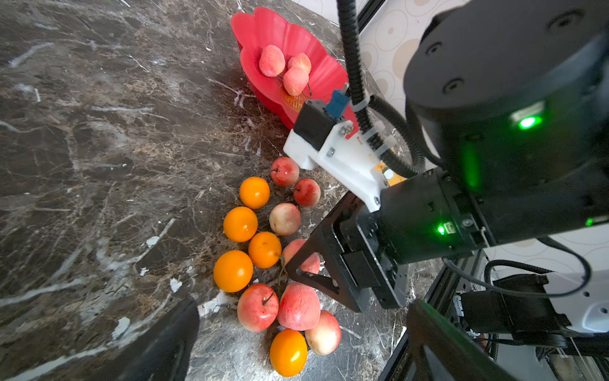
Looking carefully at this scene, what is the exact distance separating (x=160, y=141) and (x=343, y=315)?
275mm

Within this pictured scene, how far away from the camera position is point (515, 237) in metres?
0.12

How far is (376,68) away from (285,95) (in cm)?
52.8

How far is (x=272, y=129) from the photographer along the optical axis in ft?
1.05

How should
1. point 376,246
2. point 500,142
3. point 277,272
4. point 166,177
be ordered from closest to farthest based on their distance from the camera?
point 500,142 → point 376,246 → point 166,177 → point 277,272

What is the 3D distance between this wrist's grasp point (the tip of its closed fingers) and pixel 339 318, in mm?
192

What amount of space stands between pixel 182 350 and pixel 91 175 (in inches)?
6.69

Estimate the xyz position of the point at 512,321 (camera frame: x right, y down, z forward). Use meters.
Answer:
(0.322, 0.188, 0.324)

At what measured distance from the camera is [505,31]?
75mm

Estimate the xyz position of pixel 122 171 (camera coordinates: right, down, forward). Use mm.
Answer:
(-158, -15, 188)

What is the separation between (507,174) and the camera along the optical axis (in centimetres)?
8.6

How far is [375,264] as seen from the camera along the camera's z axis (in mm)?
137

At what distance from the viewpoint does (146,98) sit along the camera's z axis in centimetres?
22.7

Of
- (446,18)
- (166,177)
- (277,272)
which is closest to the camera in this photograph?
(446,18)

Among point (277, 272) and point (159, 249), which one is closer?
point (159, 249)

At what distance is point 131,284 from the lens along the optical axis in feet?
0.53

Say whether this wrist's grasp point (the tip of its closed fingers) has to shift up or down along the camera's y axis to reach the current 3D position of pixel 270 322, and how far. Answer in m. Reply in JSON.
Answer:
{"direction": "down", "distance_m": 0.054}

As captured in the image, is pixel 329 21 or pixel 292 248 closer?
pixel 292 248

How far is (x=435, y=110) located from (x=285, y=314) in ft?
0.60

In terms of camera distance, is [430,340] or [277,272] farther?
[277,272]

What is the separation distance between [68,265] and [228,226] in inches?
4.28

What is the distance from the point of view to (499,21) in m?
0.08

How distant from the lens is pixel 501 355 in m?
0.43

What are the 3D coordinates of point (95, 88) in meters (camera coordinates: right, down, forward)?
(-0.197, -0.090, 0.203)

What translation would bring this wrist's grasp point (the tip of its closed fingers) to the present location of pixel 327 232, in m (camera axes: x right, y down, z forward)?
(0.018, -0.023, 0.054)

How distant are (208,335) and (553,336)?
1.466 feet

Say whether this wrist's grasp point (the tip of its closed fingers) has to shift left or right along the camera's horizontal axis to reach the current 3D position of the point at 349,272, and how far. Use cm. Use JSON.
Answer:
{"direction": "right", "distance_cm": 3.4}
